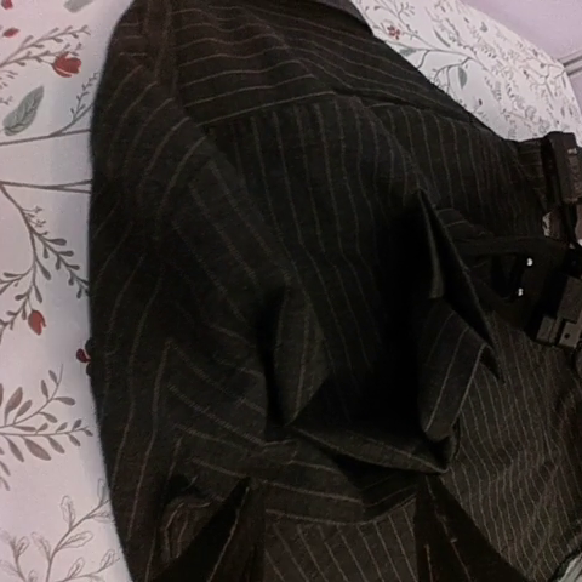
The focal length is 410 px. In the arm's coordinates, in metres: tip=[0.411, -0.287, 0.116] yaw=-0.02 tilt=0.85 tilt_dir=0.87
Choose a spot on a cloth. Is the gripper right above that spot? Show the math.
Cloth: at (230, 130)
Spot straight below the gripper: (226, 439)
Error right in the image ≈ -0.001 m
Error up in the image ≈ 0.147 m
Image right, in the arm's axes = (cos(yaw), sin(yaw)) = (cos(-0.02), sin(-0.02)) = (1.000, -0.020)
Image up, in the arm's axes = (-sin(yaw), cos(yaw)) = (0.020, 1.000)
Move = error right * image right + error up * image up = -0.001 * (1.000, -0.020) + 0.147 * (0.020, 1.000) = (0.002, 0.147) m
Goal = tip + move = (0.411, -0.287) + (0.002, 0.147) = (0.413, -0.140) m
Length of the move = sqrt(0.002^2 + 0.147^2) = 0.147 m
Lined up (within 0.02 m)? 0.147 >= 0.02, so no
